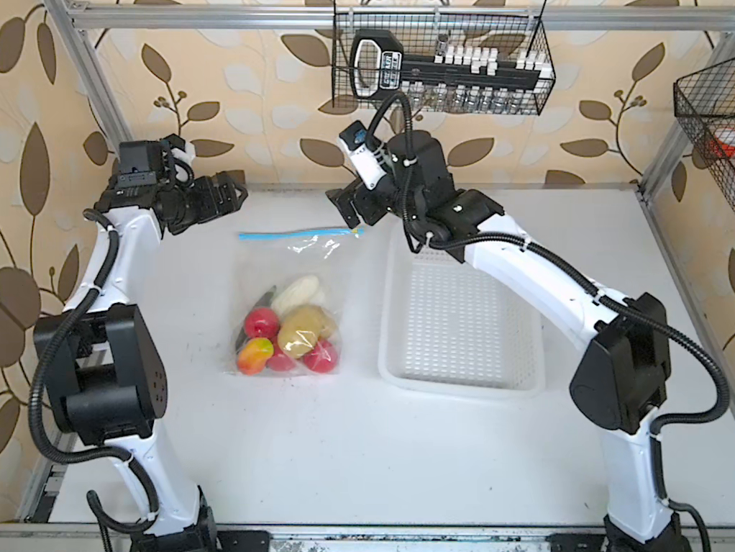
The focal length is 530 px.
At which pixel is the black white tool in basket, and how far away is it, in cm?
(380, 67), 84.9 cm
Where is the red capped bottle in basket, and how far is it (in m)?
(726, 142), 0.823 m
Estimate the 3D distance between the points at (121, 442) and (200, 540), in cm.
21.4
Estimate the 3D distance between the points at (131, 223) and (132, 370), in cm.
19.4
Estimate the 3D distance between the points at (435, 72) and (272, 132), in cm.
42.9
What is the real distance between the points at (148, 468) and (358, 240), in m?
0.60
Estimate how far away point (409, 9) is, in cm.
92.4
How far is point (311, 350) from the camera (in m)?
0.89
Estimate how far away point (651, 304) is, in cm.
53.4
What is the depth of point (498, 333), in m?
0.98
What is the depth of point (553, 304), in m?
0.55
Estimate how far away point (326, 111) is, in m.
1.11
